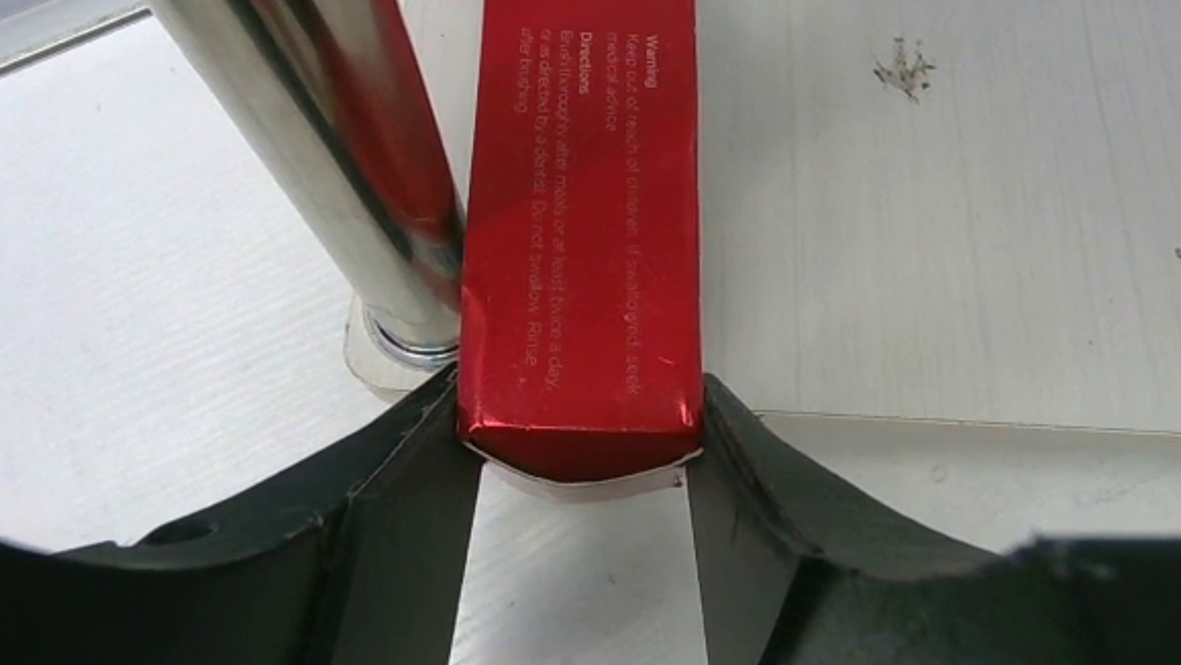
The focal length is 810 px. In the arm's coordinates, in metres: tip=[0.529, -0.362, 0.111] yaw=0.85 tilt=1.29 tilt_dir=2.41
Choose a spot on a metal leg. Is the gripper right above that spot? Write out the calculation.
Metal leg: pixel (270, 66)
Where the gripper would land: (582, 389)
Error right in the picture ~ -0.032 m
Error up in the picture ~ 0.012 m
Picture right, in the arm's axes = (cos(yaw), sin(yaw)) = (cos(0.85), sin(0.85)) = (0.660, 0.751)
Picture up, in the arm's axes = (-sin(yaw), cos(yaw)) = (-0.751, 0.660)
Move = error right * picture right + error up * picture up = -0.032 * (0.660, 0.751) + 0.012 * (-0.751, 0.660) = (-0.030, -0.016) m
Goal = tip + move = (0.529, -0.362) + (-0.030, -0.016) = (0.499, -0.378) m
Distance to move = sqrt((-0.030)**2 + (-0.016)**2) = 0.034 m
Lined up (within 0.02 m)? 0.034 >= 0.02, so no
